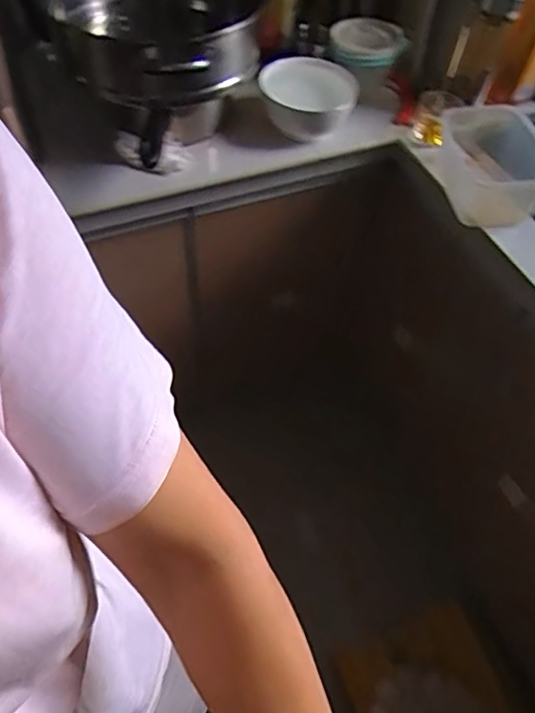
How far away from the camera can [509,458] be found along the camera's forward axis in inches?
36.97

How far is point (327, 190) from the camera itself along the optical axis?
0.981m

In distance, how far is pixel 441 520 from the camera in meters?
1.075

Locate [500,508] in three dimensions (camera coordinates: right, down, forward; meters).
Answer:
(0.418, 0.273, 0.977)

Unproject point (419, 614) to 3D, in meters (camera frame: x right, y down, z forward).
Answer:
(0.299, 0.509, 1.071)

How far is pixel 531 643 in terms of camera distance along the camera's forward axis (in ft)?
3.047

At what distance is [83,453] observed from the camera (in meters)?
0.228

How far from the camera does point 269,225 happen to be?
3.508ft

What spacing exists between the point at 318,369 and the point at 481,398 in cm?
34.9

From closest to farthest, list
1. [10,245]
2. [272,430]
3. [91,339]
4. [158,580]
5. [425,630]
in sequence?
[10,245] < [91,339] < [158,580] < [425,630] < [272,430]

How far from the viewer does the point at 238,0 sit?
0.725 meters

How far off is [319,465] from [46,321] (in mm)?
1063

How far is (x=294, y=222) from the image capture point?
3.463 feet

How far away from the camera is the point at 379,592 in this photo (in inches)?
44.17

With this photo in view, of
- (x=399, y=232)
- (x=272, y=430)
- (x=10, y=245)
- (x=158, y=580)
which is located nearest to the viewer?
(x=10, y=245)

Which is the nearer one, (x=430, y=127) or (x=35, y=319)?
(x=35, y=319)

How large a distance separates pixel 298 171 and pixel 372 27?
0.777 feet

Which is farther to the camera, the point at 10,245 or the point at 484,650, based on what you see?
the point at 484,650

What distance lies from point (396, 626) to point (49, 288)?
3.594 ft

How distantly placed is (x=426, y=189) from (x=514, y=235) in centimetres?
14.9

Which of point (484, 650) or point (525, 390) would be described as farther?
point (484, 650)

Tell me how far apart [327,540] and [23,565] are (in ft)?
3.449

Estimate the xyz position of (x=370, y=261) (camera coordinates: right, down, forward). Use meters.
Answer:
(0.191, -0.177, 1.009)
